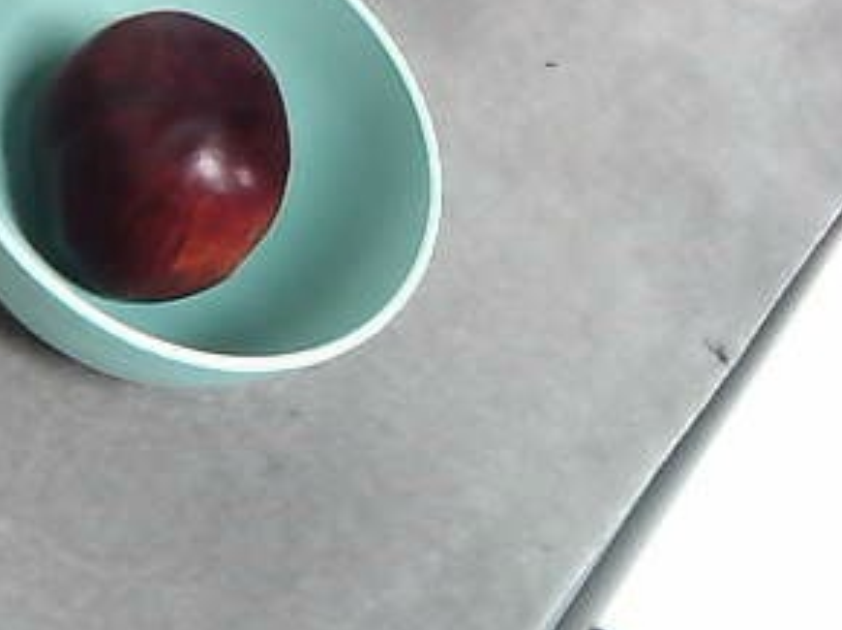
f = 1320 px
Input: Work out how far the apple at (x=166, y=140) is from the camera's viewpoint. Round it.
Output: around 11 inches
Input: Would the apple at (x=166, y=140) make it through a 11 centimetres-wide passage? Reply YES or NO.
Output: YES
